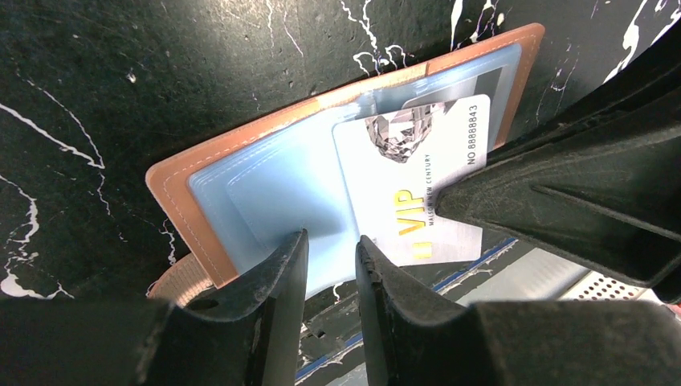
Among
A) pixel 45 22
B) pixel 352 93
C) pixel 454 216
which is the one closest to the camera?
pixel 45 22

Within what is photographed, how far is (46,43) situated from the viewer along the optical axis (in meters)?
0.073

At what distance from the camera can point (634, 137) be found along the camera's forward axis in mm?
103

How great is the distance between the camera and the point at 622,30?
195 mm

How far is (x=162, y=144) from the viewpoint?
9.9cm

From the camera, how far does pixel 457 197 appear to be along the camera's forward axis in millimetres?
135

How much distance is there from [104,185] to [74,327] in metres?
0.079

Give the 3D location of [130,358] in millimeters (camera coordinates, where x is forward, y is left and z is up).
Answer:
(30, 18, -14)

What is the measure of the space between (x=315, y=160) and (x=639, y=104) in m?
0.109

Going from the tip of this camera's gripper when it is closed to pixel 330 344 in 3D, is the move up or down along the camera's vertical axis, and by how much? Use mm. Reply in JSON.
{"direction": "down", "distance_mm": 89}

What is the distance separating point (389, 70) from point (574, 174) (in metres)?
0.075

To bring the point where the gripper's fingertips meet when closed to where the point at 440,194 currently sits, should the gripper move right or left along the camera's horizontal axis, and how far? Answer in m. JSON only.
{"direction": "right", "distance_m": 0.046}

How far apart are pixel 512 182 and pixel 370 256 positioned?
0.198 feet

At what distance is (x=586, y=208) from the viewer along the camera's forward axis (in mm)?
127

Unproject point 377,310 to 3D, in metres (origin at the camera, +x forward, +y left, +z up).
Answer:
(0.078, -0.010, -0.025)

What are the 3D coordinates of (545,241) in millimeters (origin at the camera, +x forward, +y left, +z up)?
(135, -83, -18)

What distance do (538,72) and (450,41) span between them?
75 millimetres

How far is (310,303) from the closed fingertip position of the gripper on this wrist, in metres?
0.066

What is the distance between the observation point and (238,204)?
11.8 centimetres

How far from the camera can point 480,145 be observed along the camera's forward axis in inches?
5.10

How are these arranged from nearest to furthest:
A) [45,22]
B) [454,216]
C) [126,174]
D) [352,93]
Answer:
[45,22] < [126,174] < [352,93] < [454,216]

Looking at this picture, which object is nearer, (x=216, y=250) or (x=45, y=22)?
(x=45, y=22)

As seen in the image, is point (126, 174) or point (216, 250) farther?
point (216, 250)

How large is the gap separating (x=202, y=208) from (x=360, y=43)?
0.073 metres

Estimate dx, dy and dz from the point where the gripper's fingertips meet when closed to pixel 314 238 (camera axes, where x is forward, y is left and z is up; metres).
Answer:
(0.002, 0.006, -0.001)

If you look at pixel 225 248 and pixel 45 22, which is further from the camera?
pixel 225 248

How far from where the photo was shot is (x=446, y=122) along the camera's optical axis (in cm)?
12.4
